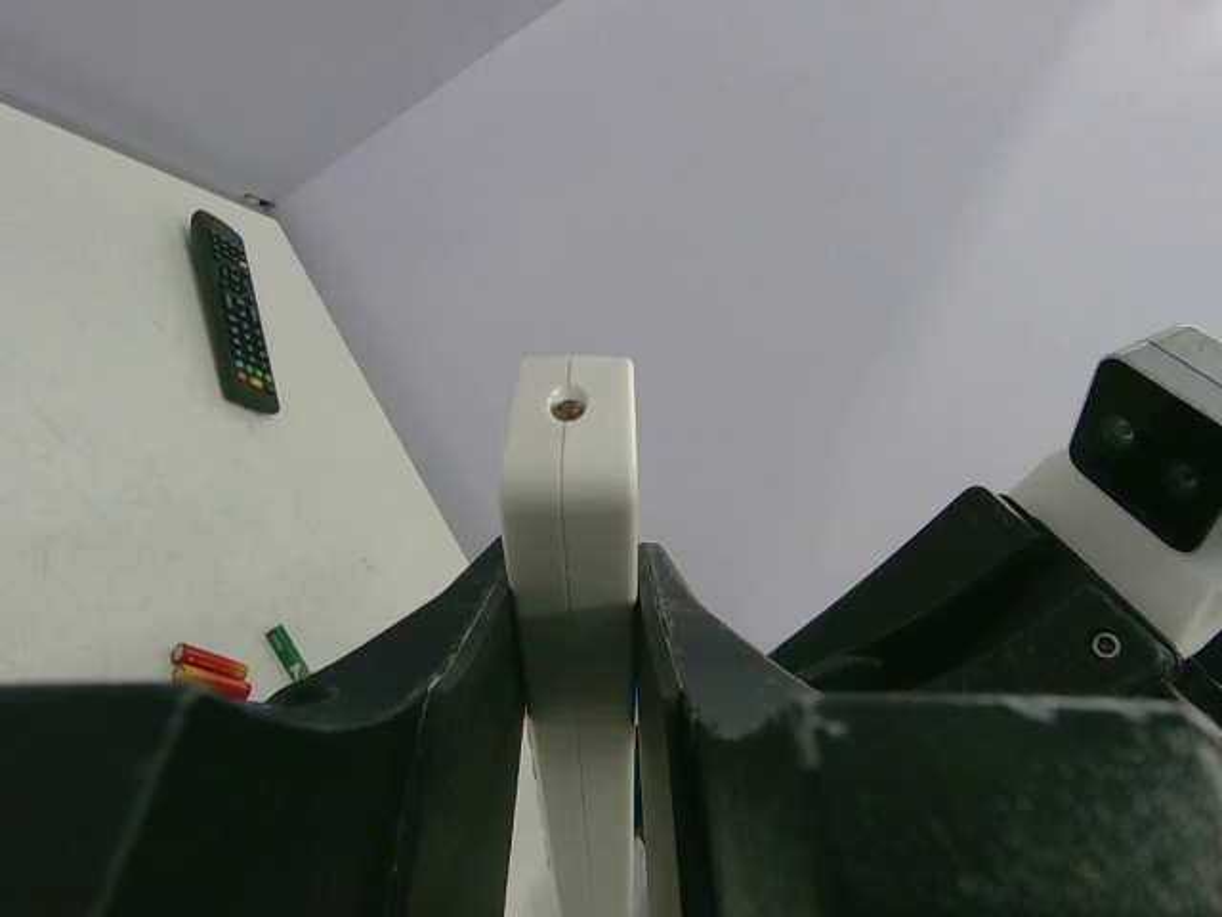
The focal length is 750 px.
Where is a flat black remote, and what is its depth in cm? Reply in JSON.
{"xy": [233, 312], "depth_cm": 58.4}
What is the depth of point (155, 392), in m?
0.48
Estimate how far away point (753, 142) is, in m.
0.74
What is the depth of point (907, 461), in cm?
72.9
